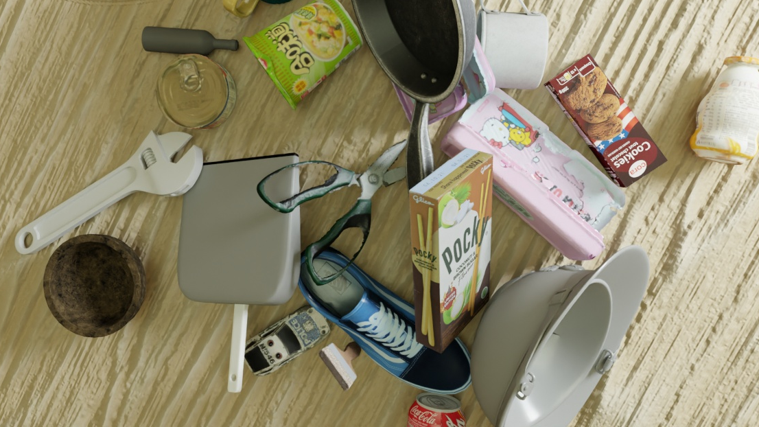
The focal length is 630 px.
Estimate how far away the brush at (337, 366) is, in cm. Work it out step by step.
Opposite edges: (325, 346), (352, 385)
Actual size across the line of sight: about 5.1 cm
Size in the image = sqrt((352 - 325)^2 + (385 - 346)^2) = 47 px
Distance = focal length * actual size / size in the image = 630 * 5.1 / 47 = 68.4 cm
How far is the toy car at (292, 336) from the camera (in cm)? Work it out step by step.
Opposite edges: (247, 364), (323, 316)
Actual size across the line of sight: about 10.6 cm
Size in the image = sqrt((323 - 247)^2 + (364 - 316)^2) = 90 px
Distance = focal length * actual size / size in the image = 630 * 10.6 / 90 = 74.2 cm
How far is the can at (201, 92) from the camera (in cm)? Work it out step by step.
Opposite edges: (155, 91), (236, 91)
Actual size across the line of sight: about 9.5 cm
Size in the image = 236 - 155 = 81 px
Distance = focal length * actual size / size in the image = 630 * 9.5 / 81 = 73.9 cm
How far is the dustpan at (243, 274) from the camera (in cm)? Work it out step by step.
Opposite edges: (235, 159), (235, 393)
Actual size across the line of sight: about 26.3 cm
Size in the image = 393 - 159 = 234 px
Distance = focal length * actual size / size in the image = 630 * 26.3 / 234 = 70.8 cm
